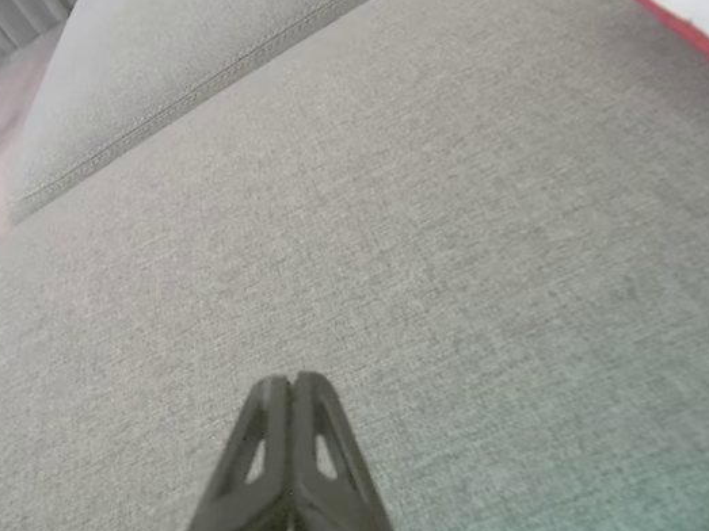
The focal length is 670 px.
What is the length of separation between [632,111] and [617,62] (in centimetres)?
2.7

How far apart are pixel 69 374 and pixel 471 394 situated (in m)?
0.144

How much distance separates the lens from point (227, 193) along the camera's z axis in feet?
0.872

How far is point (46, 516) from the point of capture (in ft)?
0.585

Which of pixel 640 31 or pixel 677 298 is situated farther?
pixel 640 31

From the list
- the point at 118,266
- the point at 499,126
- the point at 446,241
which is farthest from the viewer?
the point at 118,266

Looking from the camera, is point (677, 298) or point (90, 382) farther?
point (90, 382)

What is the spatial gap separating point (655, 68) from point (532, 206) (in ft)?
0.195

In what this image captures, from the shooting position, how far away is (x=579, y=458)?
0.132 metres

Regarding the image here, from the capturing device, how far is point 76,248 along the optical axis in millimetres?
299

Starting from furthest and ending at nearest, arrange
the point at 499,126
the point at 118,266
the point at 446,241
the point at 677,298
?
the point at 118,266 > the point at 499,126 > the point at 446,241 > the point at 677,298

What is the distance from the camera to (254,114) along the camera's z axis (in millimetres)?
318

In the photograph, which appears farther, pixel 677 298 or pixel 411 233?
pixel 411 233

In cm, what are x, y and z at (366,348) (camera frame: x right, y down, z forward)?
(0.3, 2.2, 17.4)

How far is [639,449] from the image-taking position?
13.0cm

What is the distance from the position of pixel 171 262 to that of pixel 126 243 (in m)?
0.042

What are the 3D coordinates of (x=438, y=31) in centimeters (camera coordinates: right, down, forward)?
(3.3, -9.3, 28.7)

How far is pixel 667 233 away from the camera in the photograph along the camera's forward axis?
0.162 meters

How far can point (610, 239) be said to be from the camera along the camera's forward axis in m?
0.167

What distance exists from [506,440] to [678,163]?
0.085 m

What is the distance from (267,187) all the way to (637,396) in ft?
0.516

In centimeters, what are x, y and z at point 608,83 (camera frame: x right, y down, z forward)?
(7.3, -5.3, 21.1)

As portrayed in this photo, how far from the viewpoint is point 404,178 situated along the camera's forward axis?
22.0 centimetres
